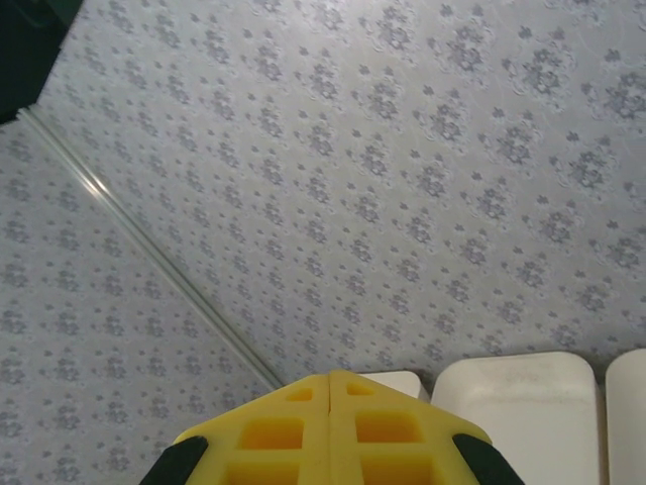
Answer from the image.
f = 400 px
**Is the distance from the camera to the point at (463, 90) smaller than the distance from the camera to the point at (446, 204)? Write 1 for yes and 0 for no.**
1

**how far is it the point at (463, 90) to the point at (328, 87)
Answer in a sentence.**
A straight line from the point at (463, 90) to the point at (328, 87) would be 177 mm long.

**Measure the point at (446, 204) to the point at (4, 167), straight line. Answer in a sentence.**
The straight-line distance between the point at (446, 204) and the point at (4, 167) is 837 mm.

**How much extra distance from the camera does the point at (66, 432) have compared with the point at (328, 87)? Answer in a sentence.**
The distance from the camera to the point at (66, 432) exceeds that to the point at (328, 87) by 183 mm.

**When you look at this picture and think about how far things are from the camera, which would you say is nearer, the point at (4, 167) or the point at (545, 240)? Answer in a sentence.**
For the point at (4, 167) versus the point at (545, 240), closer to the camera is the point at (545, 240).

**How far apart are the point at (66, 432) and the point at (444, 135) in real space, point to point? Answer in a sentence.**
The point at (444, 135) lies at a distance from the point at (66, 432) of about 825 mm.

